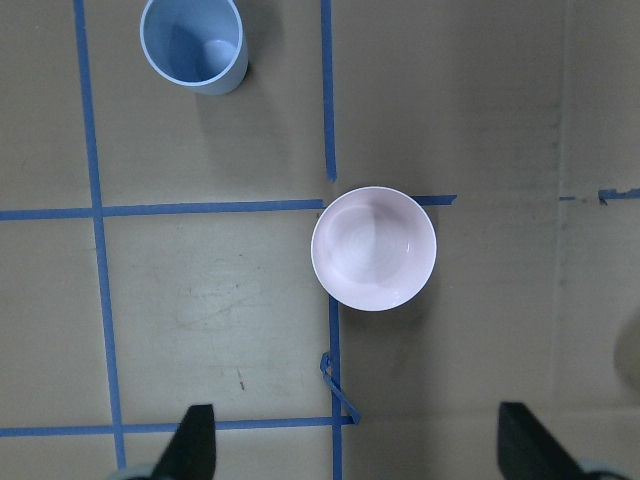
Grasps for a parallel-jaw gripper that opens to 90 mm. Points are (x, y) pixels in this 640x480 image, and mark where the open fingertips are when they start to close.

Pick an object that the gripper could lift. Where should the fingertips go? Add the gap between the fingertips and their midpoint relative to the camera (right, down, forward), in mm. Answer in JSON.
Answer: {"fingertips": [[388, 232], [427, 204]], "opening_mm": 48, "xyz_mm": [83, -21, 462]}

